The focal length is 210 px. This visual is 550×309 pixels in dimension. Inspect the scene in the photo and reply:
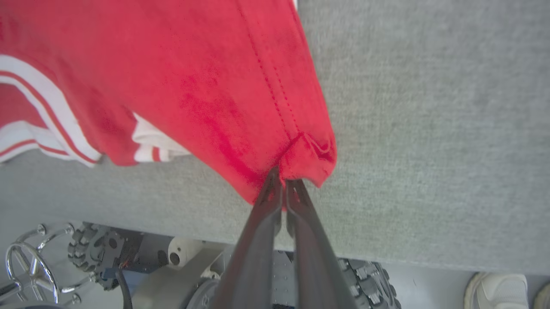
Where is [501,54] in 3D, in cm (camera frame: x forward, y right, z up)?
(7.2, 8.2, 3.6)

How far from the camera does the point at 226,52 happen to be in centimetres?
9.0

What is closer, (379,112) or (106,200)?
(379,112)

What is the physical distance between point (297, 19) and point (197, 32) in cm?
4.3

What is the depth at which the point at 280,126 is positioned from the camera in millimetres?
97

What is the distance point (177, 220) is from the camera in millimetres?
146

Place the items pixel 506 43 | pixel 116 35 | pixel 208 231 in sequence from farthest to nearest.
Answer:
pixel 208 231 > pixel 116 35 > pixel 506 43

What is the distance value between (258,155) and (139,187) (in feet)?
0.315

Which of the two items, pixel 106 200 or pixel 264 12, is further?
pixel 106 200

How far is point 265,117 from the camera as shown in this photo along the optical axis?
3.80 inches

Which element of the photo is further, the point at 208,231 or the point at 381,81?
the point at 208,231

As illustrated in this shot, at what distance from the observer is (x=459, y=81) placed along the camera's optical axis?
0.257ft

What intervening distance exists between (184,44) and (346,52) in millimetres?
69

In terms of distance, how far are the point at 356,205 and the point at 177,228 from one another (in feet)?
0.398

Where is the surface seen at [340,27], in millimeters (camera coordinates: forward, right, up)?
(81, 26, 49)

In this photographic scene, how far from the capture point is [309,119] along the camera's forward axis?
0.094 m

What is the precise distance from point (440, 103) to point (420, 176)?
33 mm

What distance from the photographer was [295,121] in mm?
95

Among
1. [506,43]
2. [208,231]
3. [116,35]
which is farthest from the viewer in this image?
[208,231]

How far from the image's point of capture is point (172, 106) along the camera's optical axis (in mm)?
104

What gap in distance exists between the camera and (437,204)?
0.322 ft

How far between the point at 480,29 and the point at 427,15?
0.019 meters

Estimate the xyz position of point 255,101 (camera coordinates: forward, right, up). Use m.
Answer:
(0.095, -0.009, 0.023)
